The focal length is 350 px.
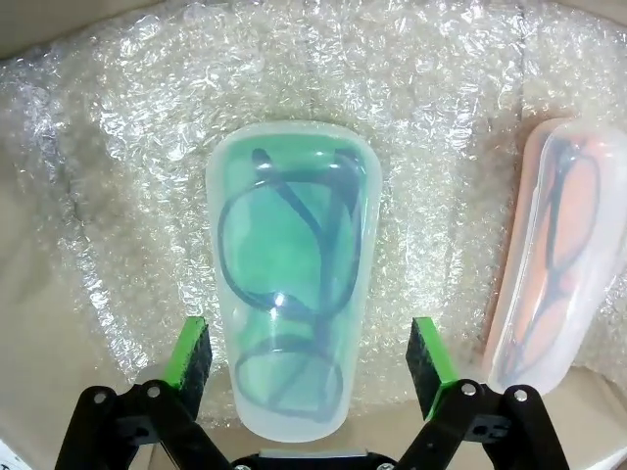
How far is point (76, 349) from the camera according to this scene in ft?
0.456

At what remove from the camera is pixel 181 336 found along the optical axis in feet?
0.392

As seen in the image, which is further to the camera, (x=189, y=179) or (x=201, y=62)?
(x=189, y=179)

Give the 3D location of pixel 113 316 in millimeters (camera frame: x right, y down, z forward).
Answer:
(-105, 40, 162)

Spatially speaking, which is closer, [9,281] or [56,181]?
[9,281]

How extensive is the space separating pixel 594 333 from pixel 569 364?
5.8 centimetres

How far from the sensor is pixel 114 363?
16.6cm

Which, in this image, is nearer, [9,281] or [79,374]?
[9,281]

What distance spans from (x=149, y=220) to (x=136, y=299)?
0.045 m

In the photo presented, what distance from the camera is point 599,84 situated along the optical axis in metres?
0.125

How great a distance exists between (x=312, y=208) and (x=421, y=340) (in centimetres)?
6.2

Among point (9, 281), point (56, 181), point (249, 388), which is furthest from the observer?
point (249, 388)

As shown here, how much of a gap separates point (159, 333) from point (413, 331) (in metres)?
0.132

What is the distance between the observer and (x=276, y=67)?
0.406 feet

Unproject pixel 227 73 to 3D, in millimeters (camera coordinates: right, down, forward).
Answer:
(-33, -64, 123)

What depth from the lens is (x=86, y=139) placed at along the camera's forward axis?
127 mm

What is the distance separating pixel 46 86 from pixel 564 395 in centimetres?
36.3

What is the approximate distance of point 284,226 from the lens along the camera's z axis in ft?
0.397

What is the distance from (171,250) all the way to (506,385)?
0.200 metres

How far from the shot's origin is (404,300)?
7.04 inches

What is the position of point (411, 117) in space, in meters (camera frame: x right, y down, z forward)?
(0.040, -0.051, 0.137)

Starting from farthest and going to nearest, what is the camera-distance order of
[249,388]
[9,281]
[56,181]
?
1. [249,388]
2. [56,181]
3. [9,281]

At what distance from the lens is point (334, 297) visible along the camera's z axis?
0.134 meters
